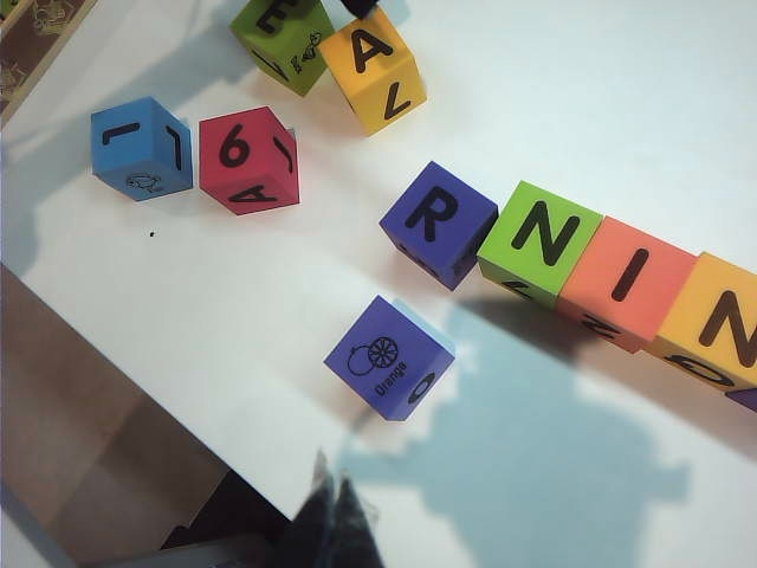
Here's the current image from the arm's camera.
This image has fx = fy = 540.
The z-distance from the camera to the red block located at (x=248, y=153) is 36.8 centimetres.
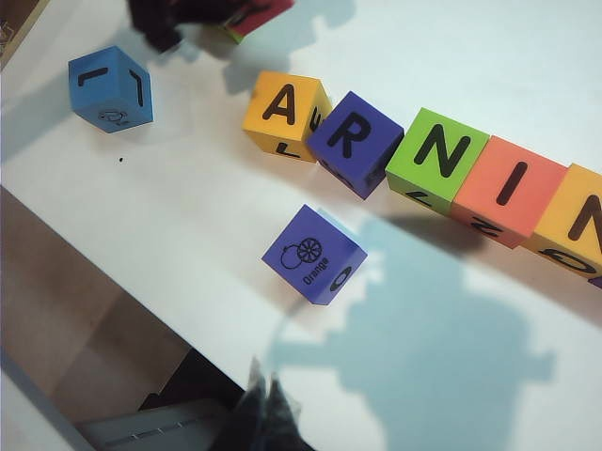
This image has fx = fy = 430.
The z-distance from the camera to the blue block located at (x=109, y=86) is 38.1 centimetres.
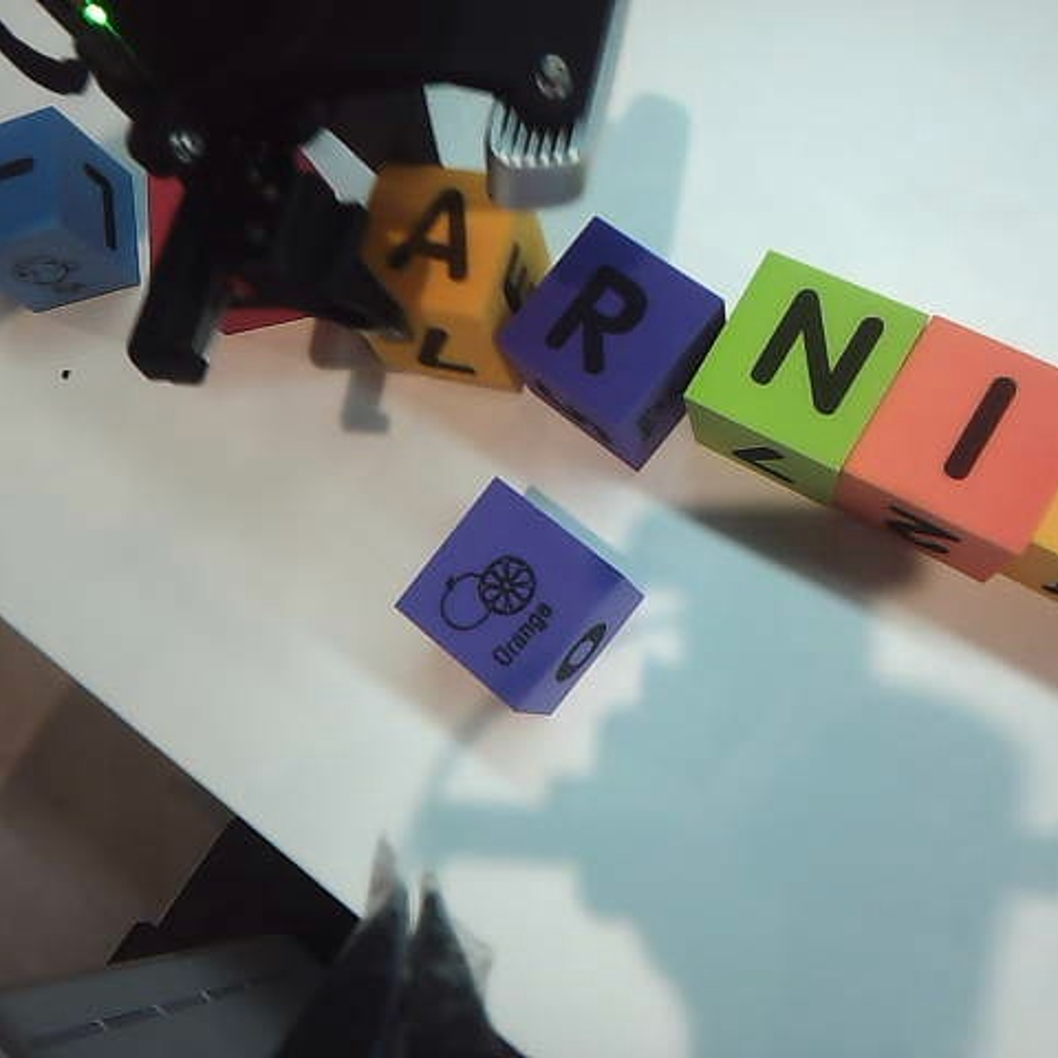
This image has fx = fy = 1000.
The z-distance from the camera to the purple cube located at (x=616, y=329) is 31.3 centimetres.
